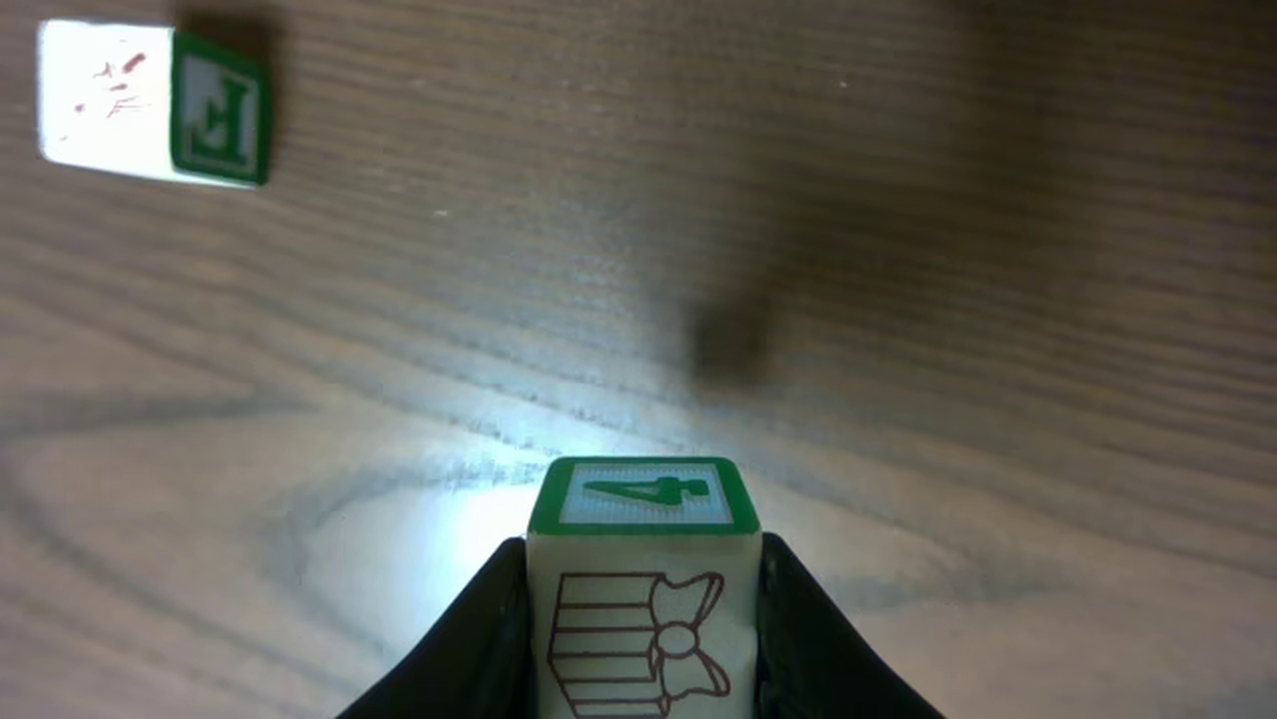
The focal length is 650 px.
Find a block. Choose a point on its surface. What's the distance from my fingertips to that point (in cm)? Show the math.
Where the fingertips would meet: at (631, 594), depth ≈ 9.5 cm
Block: at (645, 538), depth ≈ 8.1 cm
Ahead = object depth - fingertip depth = 8.1 - 9.5 = -1.4 cm
Right of the fingertips ≈ 0.2 cm
Down from the fingertips ≈ -1.2 cm
Distance = √(ahead² + right² + down²) = √((-1.4)² + 0.2² + (-1.2)²) = 1.9 cm
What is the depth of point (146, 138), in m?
0.137
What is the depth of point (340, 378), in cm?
17.0
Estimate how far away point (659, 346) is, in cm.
15.8
